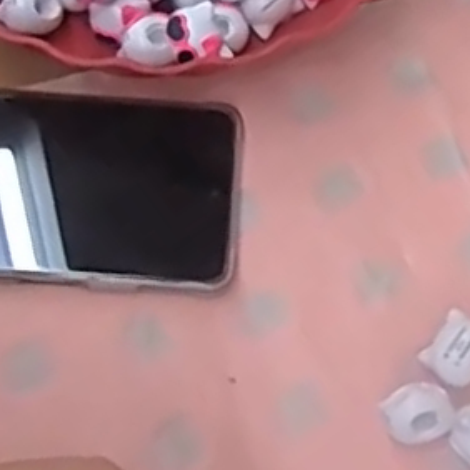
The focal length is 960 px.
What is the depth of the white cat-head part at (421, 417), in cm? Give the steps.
Opposite edges: (381, 412), (454, 412)
Actual size: about 2.7 cm
Size in the image = 454 - 381 = 73 px
Distance = focal length * actual size / size in the image = 960 * 2.7 / 73 = 35.5 cm
